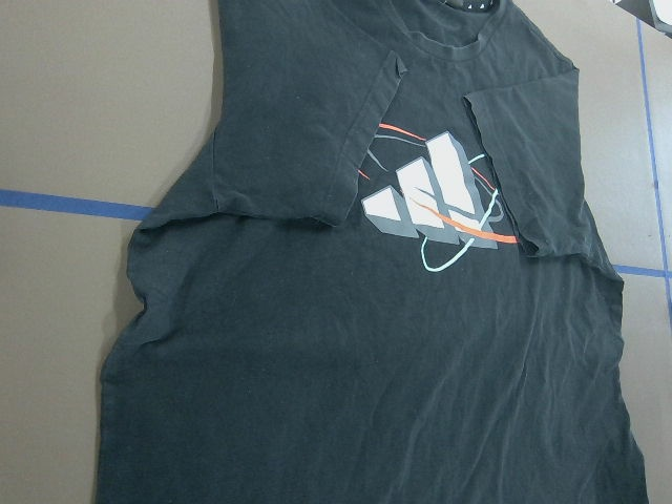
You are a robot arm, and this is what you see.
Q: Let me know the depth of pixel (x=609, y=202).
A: approx. 24.7 inches
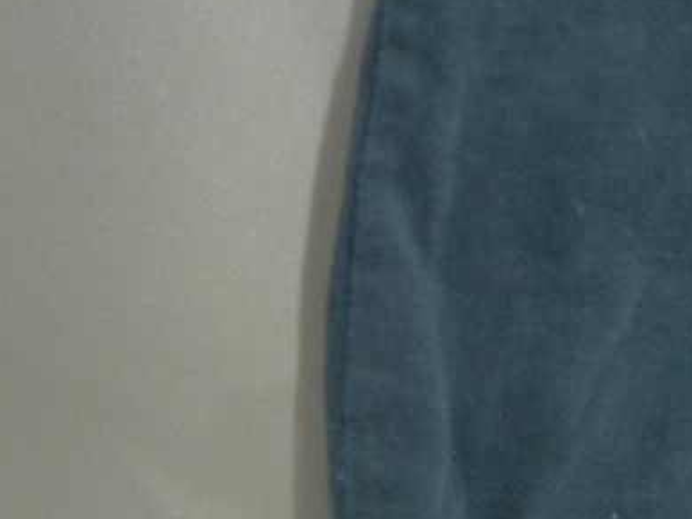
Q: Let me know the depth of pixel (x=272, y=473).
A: approx. 5.5 inches
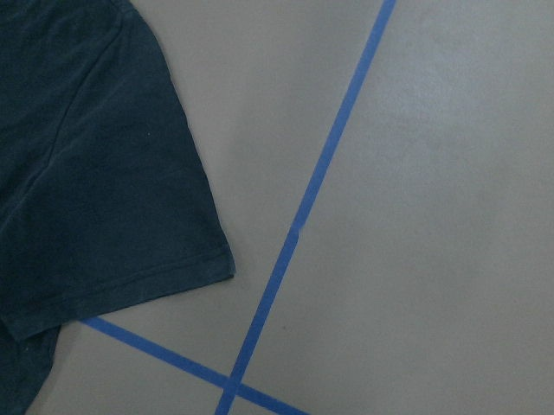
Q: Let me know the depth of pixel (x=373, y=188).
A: approx. 12.9 inches
